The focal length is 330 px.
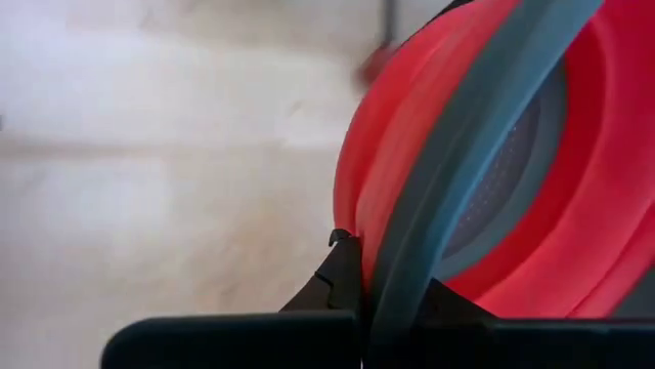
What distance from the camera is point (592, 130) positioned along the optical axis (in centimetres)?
15.2

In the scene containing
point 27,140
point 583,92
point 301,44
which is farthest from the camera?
point 301,44

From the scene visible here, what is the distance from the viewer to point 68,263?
0.680 ft

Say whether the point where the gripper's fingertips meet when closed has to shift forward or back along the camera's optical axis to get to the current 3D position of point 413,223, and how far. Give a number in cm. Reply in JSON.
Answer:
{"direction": "back", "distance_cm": 4.4}

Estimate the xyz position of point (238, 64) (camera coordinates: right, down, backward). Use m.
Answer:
(-0.079, -0.107, -0.287)

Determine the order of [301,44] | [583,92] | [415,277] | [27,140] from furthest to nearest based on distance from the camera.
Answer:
[301,44] → [27,140] → [583,92] → [415,277]

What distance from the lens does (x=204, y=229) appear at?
0.249 metres

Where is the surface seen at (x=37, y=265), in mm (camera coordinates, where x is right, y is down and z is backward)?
(-179, 48, -200)

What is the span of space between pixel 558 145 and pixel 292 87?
0.220 m

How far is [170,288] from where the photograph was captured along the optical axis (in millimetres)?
231

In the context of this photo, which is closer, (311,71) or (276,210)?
(276,210)

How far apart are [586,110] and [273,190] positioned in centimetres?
21.4

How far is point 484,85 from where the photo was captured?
6.2 centimetres

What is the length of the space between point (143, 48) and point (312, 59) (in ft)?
0.479

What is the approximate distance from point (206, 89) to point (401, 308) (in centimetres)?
25.7

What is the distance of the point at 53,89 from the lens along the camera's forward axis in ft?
0.723

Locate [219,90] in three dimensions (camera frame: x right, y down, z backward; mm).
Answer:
(-92, -81, -274)

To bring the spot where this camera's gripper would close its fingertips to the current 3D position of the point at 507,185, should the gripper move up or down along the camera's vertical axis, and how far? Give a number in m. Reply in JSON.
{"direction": "up", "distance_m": 0.020}

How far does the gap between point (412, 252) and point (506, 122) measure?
0.030 m

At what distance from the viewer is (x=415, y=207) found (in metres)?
0.067

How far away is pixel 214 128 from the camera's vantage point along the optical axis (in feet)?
0.875

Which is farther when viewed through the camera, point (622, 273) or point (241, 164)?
point (241, 164)

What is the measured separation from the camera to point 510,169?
15.8 cm

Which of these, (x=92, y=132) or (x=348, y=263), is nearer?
(x=348, y=263)

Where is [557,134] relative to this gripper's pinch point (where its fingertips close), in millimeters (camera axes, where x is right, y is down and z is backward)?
(99, -45, -48)

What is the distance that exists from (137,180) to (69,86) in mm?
78

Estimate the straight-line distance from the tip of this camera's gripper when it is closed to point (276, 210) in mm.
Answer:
178
